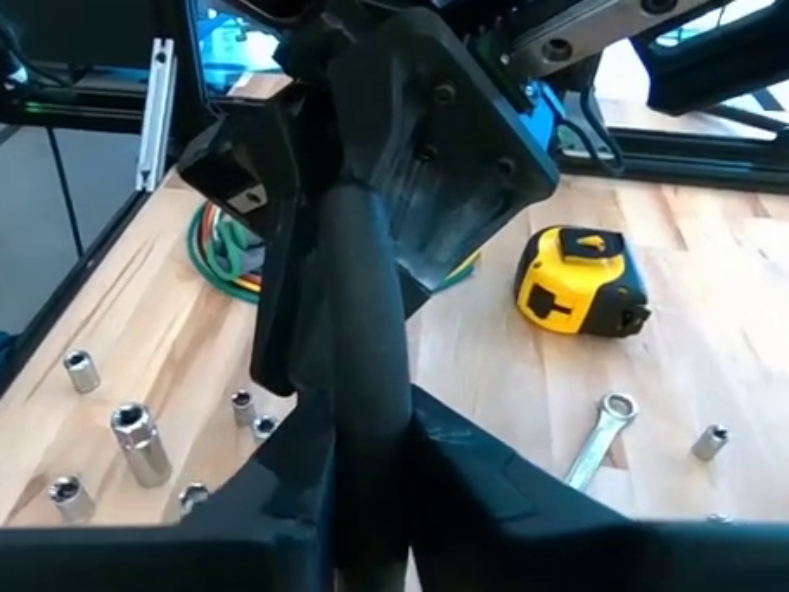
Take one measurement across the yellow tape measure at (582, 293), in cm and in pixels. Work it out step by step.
Physical size: about 7.7 cm
Edge pixels: (580, 333), (587, 228)
Size in the image = sqrt((587 - 580)^2 + (333 - 228)^2) = 105 px
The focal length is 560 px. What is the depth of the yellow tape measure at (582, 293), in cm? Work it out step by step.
Distance from the camera = focal length * physical size / size in the image = 560 * 7.7 / 105 = 41.1 cm
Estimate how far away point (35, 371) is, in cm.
39.0
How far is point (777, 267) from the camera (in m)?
0.453
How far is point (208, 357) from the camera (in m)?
0.396
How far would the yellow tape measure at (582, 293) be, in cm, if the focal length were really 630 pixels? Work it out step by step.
Distance from the camera = focal length * physical size / size in the image = 630 * 7.7 / 105 = 46.2 cm
